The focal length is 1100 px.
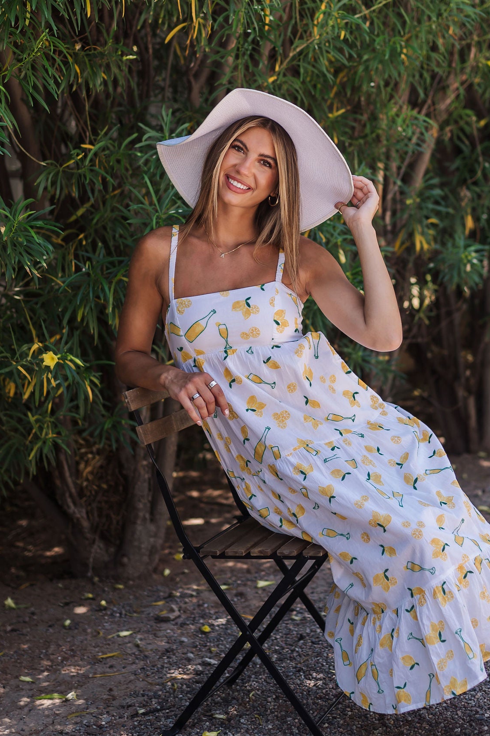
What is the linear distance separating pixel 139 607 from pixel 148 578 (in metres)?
0.26

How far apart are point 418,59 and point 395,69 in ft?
0.30

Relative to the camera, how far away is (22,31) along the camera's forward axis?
2.54m

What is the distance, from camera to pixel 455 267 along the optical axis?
4.36m

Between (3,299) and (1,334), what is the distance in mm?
134

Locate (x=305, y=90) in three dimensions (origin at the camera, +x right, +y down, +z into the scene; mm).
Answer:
(188, -865, 3387)

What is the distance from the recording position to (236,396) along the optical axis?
252cm

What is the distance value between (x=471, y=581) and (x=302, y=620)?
1106mm

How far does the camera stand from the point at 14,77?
104 inches

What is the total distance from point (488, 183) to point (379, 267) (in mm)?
2251

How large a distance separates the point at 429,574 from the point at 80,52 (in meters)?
1.56

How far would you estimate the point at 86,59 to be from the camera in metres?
2.83

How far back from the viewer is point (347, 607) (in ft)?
8.19

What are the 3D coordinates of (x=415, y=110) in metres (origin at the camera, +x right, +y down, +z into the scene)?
(0.64, -0.97, 4.08)

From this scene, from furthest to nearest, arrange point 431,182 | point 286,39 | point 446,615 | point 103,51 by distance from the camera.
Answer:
point 431,182 → point 286,39 → point 103,51 → point 446,615

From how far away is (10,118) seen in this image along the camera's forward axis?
2.42 m

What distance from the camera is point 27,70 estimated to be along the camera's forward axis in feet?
8.50

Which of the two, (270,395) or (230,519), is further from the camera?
(230,519)

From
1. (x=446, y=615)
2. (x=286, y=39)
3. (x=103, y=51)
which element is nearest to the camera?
(x=446, y=615)

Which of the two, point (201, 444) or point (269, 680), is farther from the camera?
point (201, 444)

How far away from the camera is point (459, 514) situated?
239 cm

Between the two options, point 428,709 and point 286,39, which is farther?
point 286,39

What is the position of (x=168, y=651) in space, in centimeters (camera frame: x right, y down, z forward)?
(-21, 80, 318)
